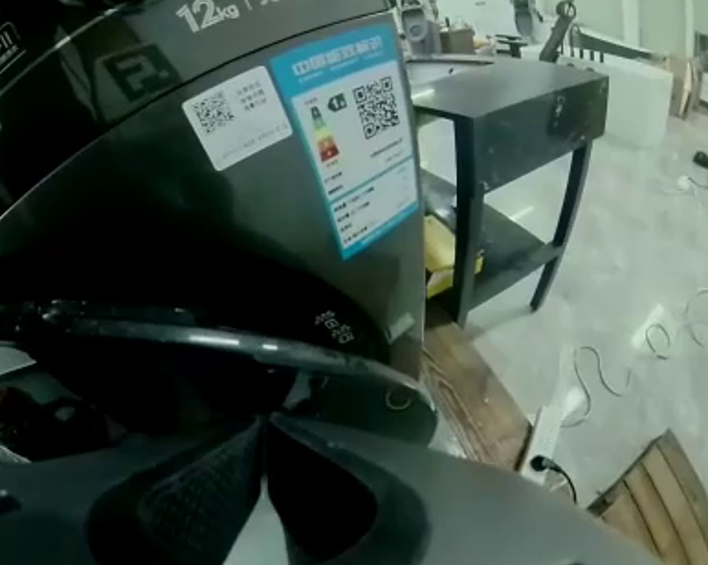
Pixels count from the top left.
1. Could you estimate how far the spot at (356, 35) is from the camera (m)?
0.105 m.
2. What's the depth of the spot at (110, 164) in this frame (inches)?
It's 3.1 in away.
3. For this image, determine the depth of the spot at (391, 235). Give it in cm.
About 18.1 cm.
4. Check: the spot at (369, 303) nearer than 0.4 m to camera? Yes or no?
yes
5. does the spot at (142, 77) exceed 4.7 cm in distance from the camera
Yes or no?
yes
